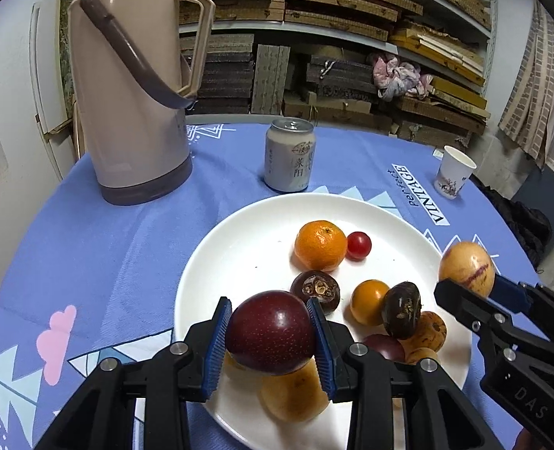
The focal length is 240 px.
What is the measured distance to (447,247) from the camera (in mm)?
276

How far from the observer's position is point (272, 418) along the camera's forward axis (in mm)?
120

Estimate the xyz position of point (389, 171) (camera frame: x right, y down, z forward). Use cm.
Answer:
(20.7, -10.1, 40.4)

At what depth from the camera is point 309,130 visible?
0.916 ft

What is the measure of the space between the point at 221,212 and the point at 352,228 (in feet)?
0.503

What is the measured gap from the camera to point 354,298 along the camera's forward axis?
6.95 inches

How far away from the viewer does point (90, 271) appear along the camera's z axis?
0.201m

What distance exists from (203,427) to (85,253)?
0.228 meters

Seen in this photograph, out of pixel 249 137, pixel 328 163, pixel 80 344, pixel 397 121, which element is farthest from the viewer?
pixel 397 121

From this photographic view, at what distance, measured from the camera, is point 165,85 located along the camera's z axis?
0.203m

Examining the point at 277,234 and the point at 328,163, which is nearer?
the point at 277,234

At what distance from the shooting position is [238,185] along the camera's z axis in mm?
327

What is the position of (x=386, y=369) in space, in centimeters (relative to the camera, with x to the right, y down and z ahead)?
(3.6, 4.6, 6.2)

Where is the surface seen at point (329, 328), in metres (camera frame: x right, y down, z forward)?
(0.022, 0.041, 0.089)

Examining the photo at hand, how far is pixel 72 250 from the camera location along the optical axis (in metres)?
0.217

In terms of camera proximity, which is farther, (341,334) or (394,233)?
(394,233)

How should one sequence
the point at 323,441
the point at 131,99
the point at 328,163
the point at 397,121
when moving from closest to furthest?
1. the point at 323,441
2. the point at 131,99
3. the point at 328,163
4. the point at 397,121

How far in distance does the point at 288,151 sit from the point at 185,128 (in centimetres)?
15.5

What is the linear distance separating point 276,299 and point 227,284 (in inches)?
4.34

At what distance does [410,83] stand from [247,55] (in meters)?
0.842

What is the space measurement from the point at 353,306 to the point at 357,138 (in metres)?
0.434

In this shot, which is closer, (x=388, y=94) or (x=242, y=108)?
(x=388, y=94)

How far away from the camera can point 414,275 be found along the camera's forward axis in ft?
0.727
